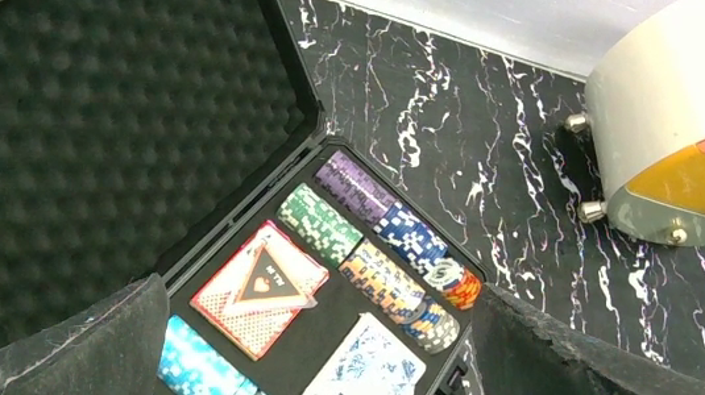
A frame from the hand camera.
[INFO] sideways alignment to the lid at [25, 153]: left 18.1 centimeters
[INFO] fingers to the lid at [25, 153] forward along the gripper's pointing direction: 17.4 centimeters
